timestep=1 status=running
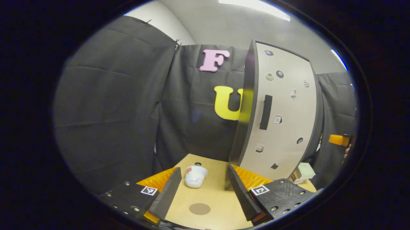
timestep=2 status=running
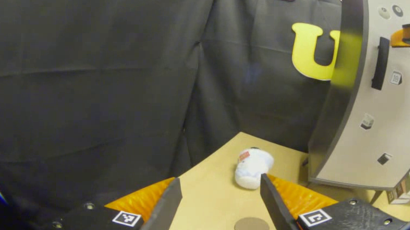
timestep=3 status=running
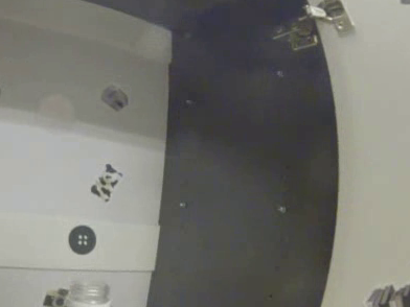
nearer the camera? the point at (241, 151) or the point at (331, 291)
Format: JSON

{"result": "point at (331, 291)"}

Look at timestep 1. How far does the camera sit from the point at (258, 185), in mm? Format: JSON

{"result_mm": 80}

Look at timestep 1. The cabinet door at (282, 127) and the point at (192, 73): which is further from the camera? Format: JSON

{"result": "point at (192, 73)"}

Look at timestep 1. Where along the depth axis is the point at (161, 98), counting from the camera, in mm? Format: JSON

{"result_mm": 1001}

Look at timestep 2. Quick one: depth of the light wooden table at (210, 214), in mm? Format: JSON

{"result_mm": 480}

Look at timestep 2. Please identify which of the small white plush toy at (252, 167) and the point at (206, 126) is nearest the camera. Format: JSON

{"result": "small white plush toy at (252, 167)"}

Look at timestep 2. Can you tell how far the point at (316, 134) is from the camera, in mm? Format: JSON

{"result_mm": 652}

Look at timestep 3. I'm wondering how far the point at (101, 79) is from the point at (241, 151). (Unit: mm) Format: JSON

{"result_mm": 236}

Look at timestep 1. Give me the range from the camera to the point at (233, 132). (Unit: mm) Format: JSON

{"result_mm": 902}

